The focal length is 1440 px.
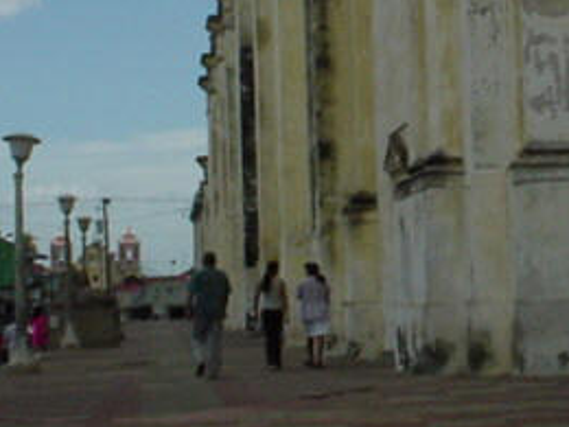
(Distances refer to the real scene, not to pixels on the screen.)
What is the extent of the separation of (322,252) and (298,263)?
184 inches

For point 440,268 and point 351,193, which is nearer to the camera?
point 440,268

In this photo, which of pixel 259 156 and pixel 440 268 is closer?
pixel 440 268

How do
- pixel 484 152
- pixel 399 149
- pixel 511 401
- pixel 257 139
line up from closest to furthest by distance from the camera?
pixel 511 401 → pixel 484 152 → pixel 399 149 → pixel 257 139

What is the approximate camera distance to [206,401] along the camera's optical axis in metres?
15.0

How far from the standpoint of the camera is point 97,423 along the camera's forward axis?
12612mm

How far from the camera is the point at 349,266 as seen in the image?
74.6 feet

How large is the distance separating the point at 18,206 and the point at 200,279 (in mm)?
9934

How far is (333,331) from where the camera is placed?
2439 cm

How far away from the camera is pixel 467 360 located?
1571cm

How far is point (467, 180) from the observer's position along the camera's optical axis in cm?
1582

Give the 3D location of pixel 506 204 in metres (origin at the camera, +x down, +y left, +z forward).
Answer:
(-0.09, -2.40, 15.54)

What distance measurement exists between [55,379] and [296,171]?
8.98 m

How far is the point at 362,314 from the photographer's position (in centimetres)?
2205

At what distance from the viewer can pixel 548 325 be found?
1501cm

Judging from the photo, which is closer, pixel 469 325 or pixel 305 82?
pixel 469 325

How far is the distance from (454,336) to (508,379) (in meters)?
1.55

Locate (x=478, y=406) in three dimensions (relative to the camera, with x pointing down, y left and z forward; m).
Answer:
(1.60, -1.61, 12.06)

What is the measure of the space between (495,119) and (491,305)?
79.3 inches

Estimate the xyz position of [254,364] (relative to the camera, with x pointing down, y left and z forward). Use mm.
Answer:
(2331, 443, 22709)

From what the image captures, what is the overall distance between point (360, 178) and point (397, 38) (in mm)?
3811

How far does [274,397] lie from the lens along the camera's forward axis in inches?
592

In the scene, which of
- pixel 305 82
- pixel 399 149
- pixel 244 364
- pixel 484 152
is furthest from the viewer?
pixel 305 82
